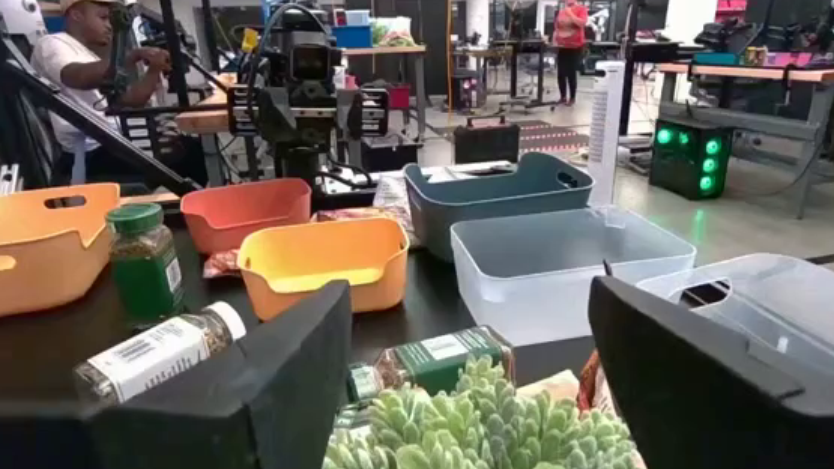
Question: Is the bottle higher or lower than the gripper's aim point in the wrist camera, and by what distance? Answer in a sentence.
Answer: Aligning the fingers with the bottle, as seen in the wrist camera, takes a vertical move of 14.4 centimetres down.

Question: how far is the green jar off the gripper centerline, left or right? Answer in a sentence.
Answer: The lateral offset of the green jar from the gripper fingertips is 25.1 centimetres to the left.

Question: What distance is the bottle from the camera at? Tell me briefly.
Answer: The bottle appears at a camera distance of 32.9 centimetres.

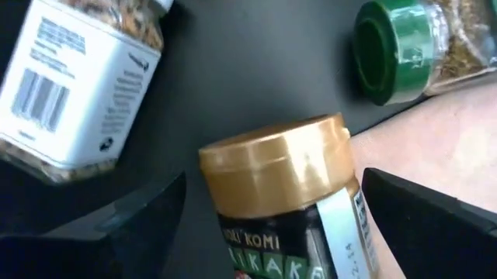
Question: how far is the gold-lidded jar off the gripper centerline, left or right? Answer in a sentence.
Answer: The lateral offset of the gold-lidded jar from the gripper fingertips is 0.4 centimetres to the right.

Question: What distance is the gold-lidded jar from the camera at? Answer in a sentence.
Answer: The gold-lidded jar appears at a camera distance of 7.9 centimetres.

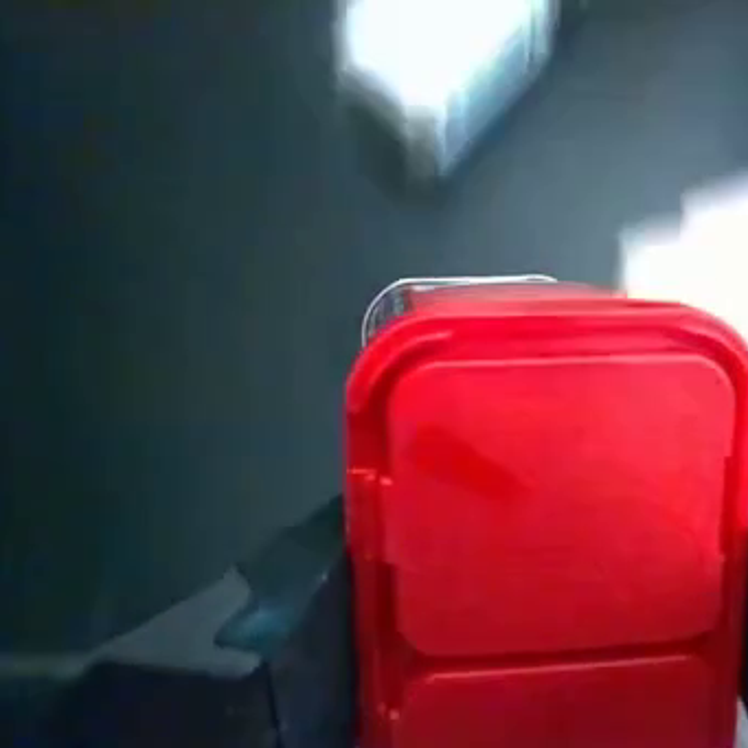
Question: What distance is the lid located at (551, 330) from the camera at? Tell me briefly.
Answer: The lid appears at a camera distance of 7.6 centimetres.

